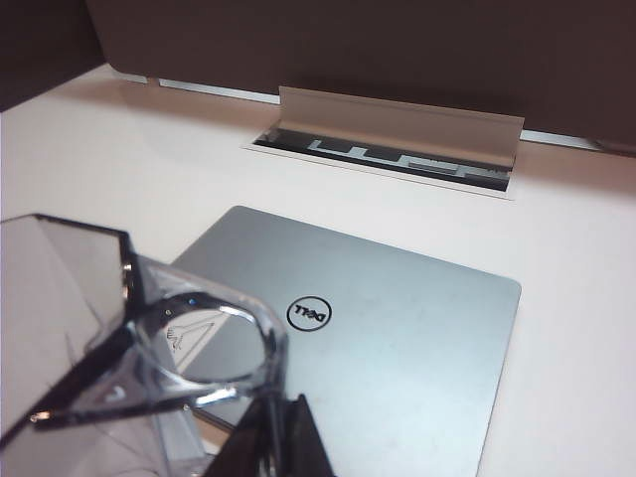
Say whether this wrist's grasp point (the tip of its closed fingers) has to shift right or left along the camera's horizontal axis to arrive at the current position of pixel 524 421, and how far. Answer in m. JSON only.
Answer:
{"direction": "right", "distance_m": 0.157}

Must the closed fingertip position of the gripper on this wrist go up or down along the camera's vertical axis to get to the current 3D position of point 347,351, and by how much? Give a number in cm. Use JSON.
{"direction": "down", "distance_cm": 5.6}

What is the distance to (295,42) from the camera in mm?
690

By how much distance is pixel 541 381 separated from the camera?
36.0 cm

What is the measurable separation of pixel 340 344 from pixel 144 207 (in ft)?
1.127

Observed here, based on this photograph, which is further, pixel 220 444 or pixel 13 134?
pixel 13 134

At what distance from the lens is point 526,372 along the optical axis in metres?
0.367

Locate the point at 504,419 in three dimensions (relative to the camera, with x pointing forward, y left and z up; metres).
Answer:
(0.337, -0.134, -0.136)

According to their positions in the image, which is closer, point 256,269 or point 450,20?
point 256,269

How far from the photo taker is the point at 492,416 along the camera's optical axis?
34.0 cm

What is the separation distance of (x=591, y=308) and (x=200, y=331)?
1.152 ft

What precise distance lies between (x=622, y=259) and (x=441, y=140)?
0.282 meters

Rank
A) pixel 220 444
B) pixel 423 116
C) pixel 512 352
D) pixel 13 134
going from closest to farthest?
pixel 220 444 → pixel 512 352 → pixel 423 116 → pixel 13 134

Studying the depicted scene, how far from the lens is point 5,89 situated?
86.8cm

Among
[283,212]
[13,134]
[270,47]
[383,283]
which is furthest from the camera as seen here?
[13,134]

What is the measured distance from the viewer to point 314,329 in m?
0.386

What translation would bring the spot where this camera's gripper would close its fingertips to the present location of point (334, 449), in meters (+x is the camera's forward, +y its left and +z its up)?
(0.213, -0.016, -0.108)

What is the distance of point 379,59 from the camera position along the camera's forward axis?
2.118 ft

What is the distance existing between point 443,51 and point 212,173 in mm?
353

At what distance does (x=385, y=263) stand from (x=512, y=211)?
18.9 cm

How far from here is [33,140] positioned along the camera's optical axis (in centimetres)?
74.8

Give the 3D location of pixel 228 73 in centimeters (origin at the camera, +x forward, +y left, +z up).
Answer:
(79.0, 16.7, 28.6)

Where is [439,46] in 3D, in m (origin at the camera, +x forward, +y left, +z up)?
(0.596, -0.152, 0.251)

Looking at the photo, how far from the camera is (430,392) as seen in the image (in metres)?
0.336

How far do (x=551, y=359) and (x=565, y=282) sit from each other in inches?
3.80

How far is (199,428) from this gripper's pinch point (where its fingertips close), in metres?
0.284

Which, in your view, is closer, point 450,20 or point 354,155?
point 450,20
